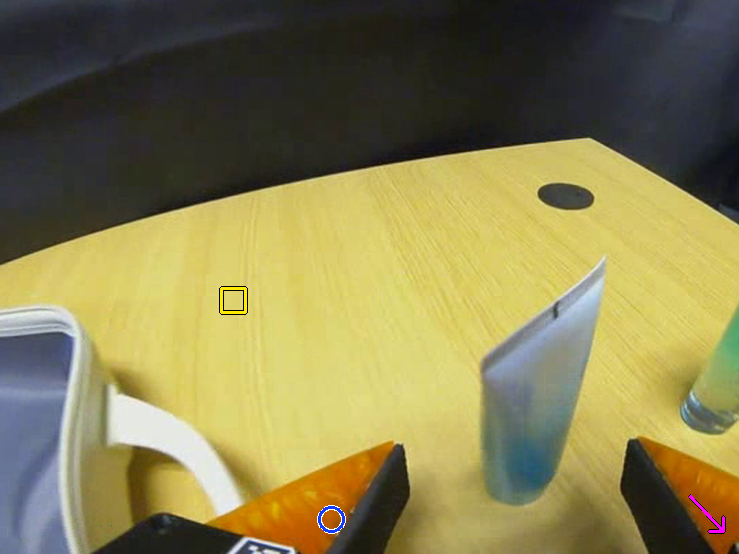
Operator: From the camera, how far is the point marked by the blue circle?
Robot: About 10.0 centimetres
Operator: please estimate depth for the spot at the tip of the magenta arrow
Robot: About 5.9 centimetres
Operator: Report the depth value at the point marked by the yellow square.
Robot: About 28.8 centimetres
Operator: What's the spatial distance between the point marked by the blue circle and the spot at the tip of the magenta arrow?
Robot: About 9.8 centimetres
